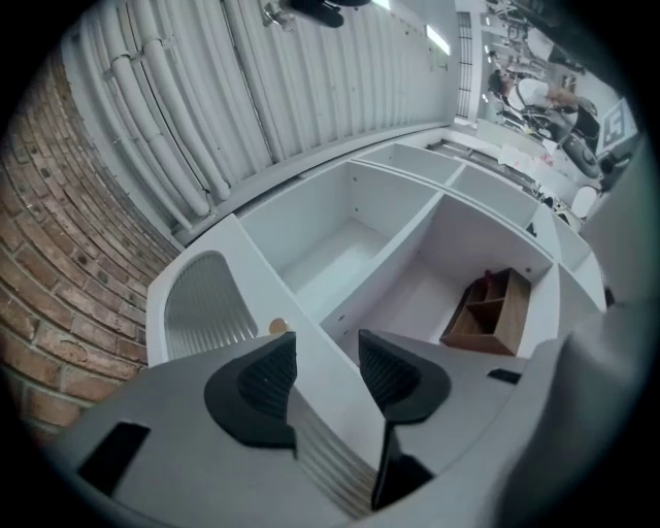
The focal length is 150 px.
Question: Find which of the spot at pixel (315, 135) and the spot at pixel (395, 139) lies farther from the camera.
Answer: The more distant is the spot at pixel (395, 139).

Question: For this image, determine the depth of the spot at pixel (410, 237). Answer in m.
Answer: About 0.265 meters from the camera.

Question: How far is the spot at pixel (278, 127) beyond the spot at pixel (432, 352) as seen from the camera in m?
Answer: Just about 0.974 meters.

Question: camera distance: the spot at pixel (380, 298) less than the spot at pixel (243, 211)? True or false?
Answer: True

